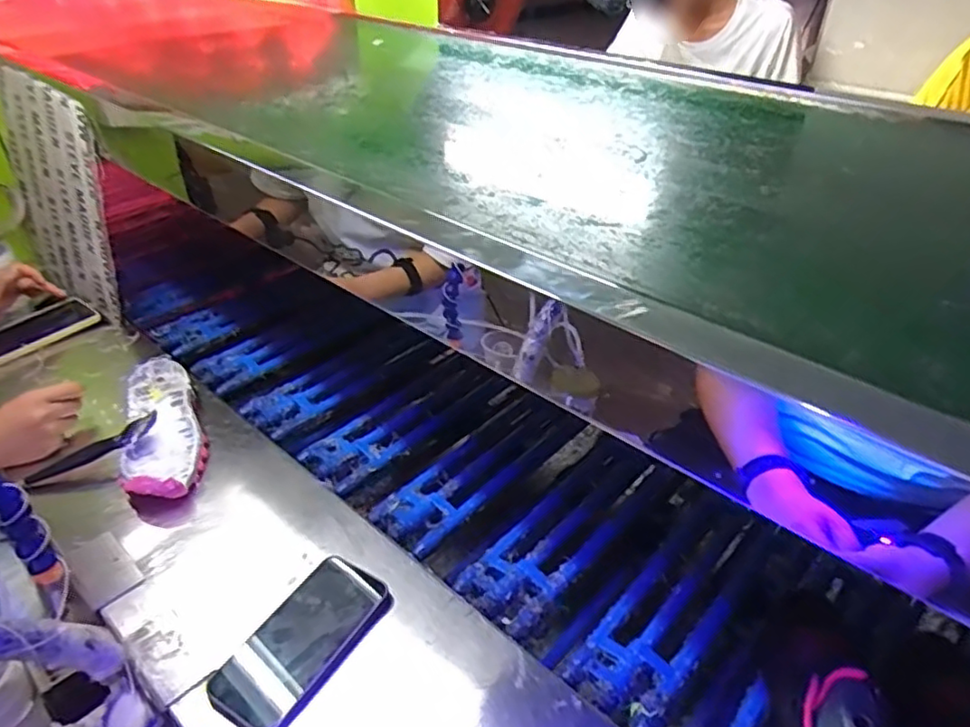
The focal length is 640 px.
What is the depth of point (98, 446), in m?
0.75
